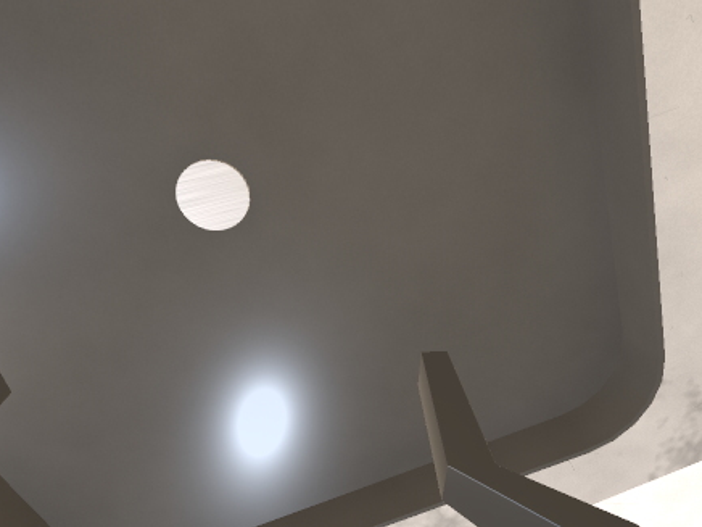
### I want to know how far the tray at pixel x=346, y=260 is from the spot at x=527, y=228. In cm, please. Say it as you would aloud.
Six centimetres

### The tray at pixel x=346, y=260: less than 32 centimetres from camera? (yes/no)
Yes

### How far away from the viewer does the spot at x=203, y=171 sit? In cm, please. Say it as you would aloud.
Twelve centimetres

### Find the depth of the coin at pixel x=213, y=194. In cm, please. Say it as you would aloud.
Twelve centimetres

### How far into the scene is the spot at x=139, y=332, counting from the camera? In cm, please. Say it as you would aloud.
Fourteen centimetres

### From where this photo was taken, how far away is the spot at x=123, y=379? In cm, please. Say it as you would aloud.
Fifteen centimetres

